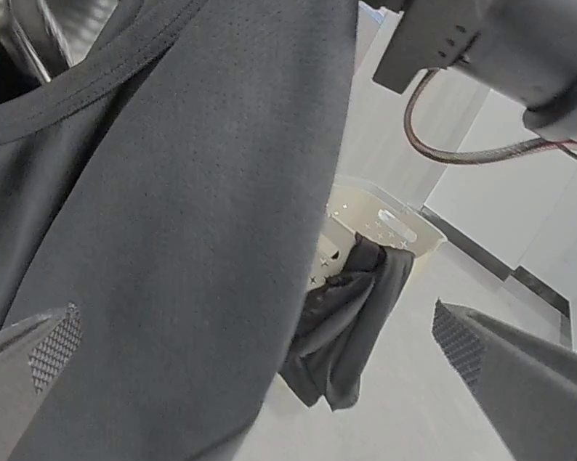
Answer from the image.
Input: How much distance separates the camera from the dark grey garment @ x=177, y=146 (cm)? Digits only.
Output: 10.2
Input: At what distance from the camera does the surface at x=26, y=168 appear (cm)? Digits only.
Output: 11.8
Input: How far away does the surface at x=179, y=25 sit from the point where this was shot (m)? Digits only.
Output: 0.097
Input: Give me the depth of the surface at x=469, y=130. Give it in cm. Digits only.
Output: 215.4
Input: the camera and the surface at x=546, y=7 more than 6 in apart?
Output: Nope.
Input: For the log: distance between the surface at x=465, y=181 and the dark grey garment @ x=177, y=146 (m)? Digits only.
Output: 2.410
